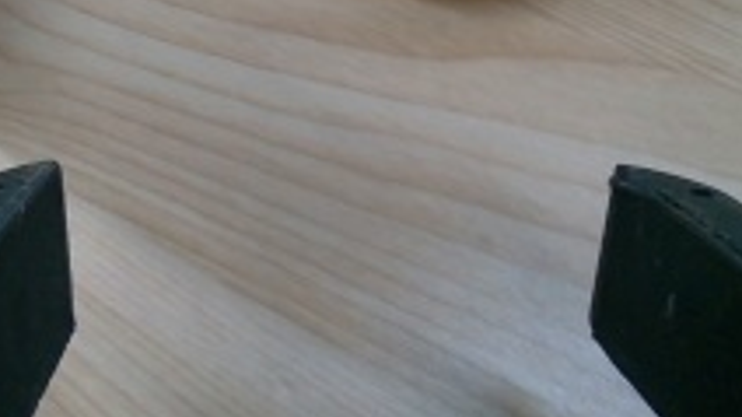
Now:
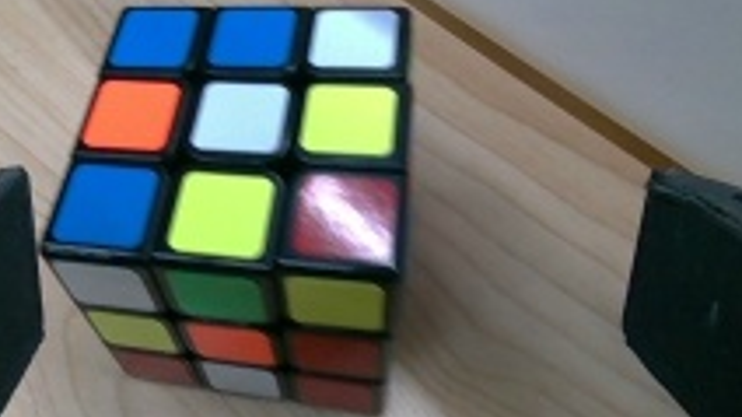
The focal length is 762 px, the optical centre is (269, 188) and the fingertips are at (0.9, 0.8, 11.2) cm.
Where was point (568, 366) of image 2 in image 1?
[86, 68]
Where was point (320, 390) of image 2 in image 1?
out of view
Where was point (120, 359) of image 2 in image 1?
out of view
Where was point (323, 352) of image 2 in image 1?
out of view
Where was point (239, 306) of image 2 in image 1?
out of view
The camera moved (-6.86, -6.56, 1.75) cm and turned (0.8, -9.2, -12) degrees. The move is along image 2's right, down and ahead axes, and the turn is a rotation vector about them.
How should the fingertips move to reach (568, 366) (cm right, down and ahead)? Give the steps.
Same point in image 1: (86, 68)
Lens distortion: small
Corrected for the turn = (86, 68) rotated by (-0.8, 9.2, 12) degrees = (238, 59)
Parallax in x = 238 - 568 = -330 px
Pixels from centre = 238 - 269 = -31 px
Depth = (focal length * move right - pixels from centre * move ahead) / parallax = (762 * (-6.86) - (-31) * 1.75) / (-330) = (-5227.32 - (-54.25)) / (-330) = -5173.07 / (-330) = 15.7 cm
Right of the camera = (x - centre x) * depth / focal length = (568 - 269) * 15.7 / 762 = 6.2 cm
Down from the camera = (y - centre y) * depth / focal length = (366 - 188) * 15.7 / 762 = 3.7 cm
Offset = (right, down, depth) - fingertips = (6.2, 3.7, 15.7) - (0.9, 0.8, 11.2) = (5.3, 2.9, 4.5) cm
Is that point where the fingertips would close? no
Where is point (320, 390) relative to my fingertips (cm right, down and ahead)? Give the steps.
Same point in image 1: out of view, so can't triangulate
Depth by eye ~ 14.6 cm
Right of the camera = (x - centre x) * depth / focal length = (320 - 269) * 14.6 / 762 = 1.0 cm
Down from the camera = (y - centre y) * depth / focal length = (390 - 188) * 14.6 / 762 = 3.9 cm
Offset = (right, down, depth) - fingertips = (1.0, 3.9, 14.6) - (0.9, 0.8, 11.2) = (0.1, 3.1, 3.4) cm
Is that point where the fingertips would close? no
